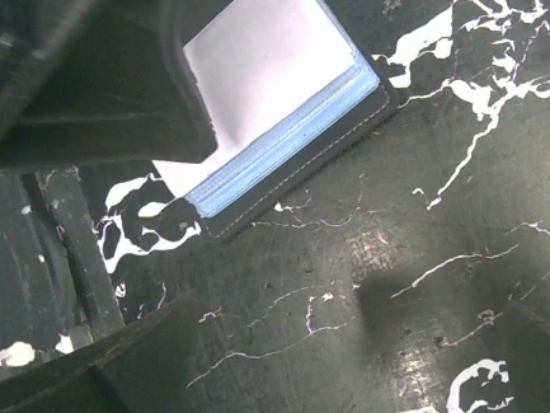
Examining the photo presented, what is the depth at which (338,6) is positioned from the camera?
0.238m

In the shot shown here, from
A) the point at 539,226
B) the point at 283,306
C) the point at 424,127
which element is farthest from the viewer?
the point at 283,306

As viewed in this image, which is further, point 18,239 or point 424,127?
point 18,239

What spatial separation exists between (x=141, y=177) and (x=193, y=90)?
0.405ft

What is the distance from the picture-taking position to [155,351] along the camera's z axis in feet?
0.400

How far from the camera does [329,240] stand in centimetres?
23.2

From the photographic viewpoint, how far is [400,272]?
0.218 metres

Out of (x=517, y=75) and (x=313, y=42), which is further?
(x=313, y=42)

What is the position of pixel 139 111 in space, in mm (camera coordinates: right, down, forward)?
(-38, -27, 166)

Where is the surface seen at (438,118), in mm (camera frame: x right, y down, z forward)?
(66, -35, 216)

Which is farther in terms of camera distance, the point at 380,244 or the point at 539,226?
the point at 380,244

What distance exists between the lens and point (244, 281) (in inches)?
9.77

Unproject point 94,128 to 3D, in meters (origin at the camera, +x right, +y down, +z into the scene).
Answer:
(-0.052, -0.022, 0.171)

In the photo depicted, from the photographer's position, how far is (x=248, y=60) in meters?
0.242

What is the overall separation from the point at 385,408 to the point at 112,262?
148 mm

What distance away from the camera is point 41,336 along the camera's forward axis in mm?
300

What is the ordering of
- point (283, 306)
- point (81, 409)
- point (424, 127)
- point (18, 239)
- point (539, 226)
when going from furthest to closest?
point (18, 239) → point (283, 306) → point (424, 127) → point (539, 226) → point (81, 409)

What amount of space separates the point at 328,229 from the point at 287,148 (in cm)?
3.8

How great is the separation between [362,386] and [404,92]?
123 mm

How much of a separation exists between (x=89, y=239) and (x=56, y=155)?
130 mm

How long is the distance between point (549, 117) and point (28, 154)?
175 mm

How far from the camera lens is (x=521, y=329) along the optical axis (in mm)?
123

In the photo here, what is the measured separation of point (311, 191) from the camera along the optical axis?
0.779 feet
